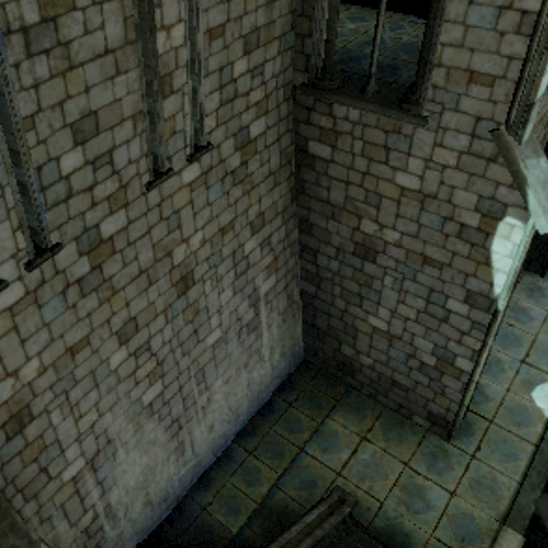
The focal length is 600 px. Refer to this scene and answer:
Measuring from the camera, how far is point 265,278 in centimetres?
1275

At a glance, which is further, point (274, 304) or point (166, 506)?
point (274, 304)

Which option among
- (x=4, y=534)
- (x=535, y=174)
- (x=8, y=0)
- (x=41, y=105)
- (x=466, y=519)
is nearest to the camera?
(x=8, y=0)

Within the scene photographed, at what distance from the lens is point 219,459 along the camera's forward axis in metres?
13.5

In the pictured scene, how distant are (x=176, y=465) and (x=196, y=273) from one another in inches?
164

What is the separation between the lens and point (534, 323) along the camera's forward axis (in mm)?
17245

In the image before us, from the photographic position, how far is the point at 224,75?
9.22m

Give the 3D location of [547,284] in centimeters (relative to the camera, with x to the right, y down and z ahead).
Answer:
(730, 13, 1838)

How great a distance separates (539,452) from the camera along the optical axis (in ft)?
47.4

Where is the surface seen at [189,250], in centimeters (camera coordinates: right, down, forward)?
(-152, -43, 1018)

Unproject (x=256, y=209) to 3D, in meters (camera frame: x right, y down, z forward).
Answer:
(-0.43, -1.28, 11.57)

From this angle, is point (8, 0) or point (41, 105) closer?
point (8, 0)

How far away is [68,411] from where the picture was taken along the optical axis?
29.2ft

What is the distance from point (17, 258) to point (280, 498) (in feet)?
27.2

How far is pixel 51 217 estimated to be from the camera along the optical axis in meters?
7.31

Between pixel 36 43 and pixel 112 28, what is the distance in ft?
3.82

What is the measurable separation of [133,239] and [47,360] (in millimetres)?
2169

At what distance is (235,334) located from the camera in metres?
12.5

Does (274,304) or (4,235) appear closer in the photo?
(4,235)

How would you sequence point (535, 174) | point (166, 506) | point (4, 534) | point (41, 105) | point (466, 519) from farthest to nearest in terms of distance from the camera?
point (466, 519), point (166, 506), point (535, 174), point (4, 534), point (41, 105)

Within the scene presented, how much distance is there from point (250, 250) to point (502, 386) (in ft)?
24.5

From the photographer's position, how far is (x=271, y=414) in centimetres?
1447

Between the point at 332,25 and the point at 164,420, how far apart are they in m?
7.71
